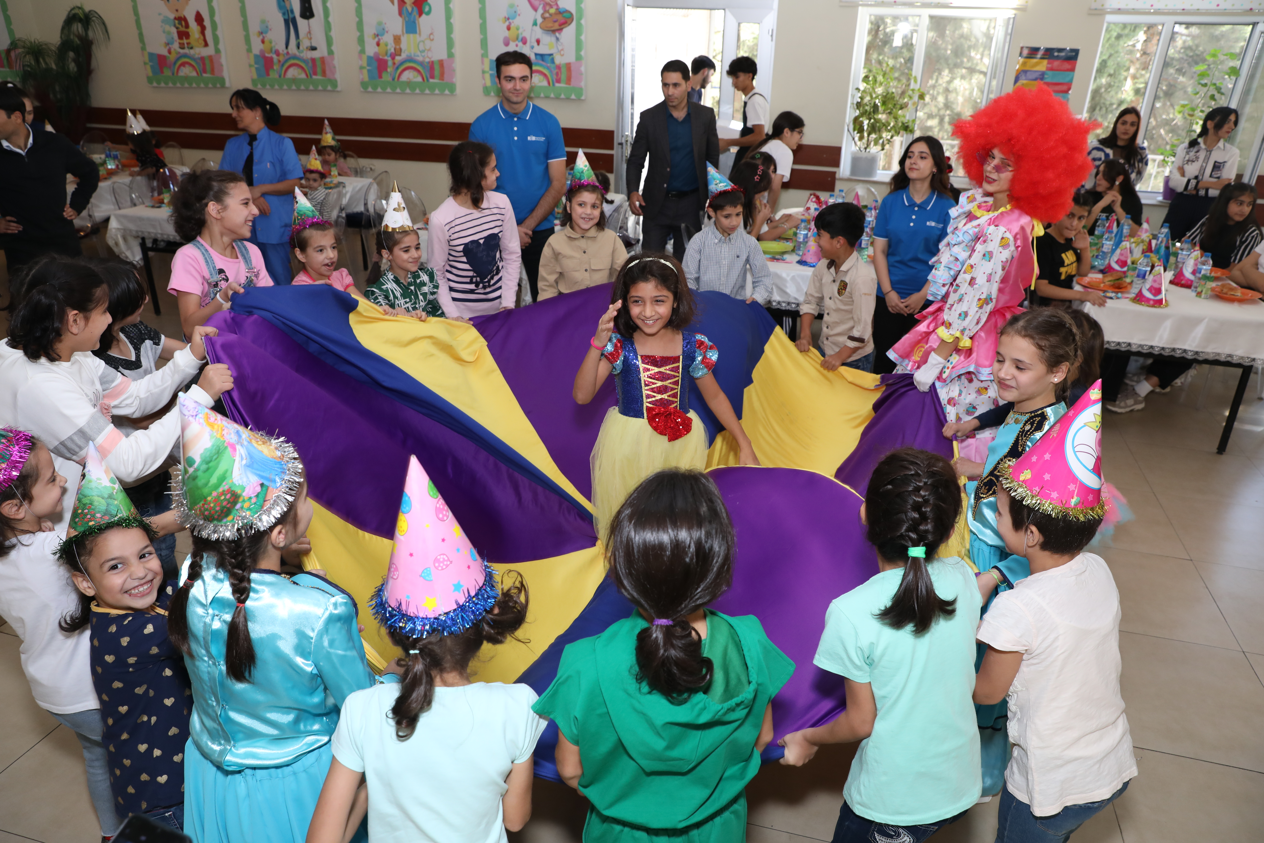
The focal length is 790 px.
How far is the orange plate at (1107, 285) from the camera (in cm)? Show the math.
Opposite edges: (1075, 279), (1131, 288)
Physical size ~ 31.7 cm
Apparent size = sqrt((1131 - 1075)**2 + (288 - 279)**2) = 57 px
Depth = focal length * physical size / apparent size = 790 * 31.7 / 57 = 439.4 cm
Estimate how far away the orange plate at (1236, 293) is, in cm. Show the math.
Opposite edges: (1214, 285), (1257, 299)
Physical size ~ 25.1 cm
Apparent size = sqrt((1257 - 1214)**2 + (299 - 285)**2) = 45 px
Depth = focal length * physical size / apparent size = 790 * 25.1 / 45 = 440.6 cm
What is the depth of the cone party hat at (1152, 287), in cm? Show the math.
Opposite edges: (1157, 262), (1157, 308)
Physical size ~ 24.3 cm
Apparent size = 308 - 262 = 46 px
Depth = focal length * physical size / apparent size = 790 * 24.3 / 46 = 417.3 cm
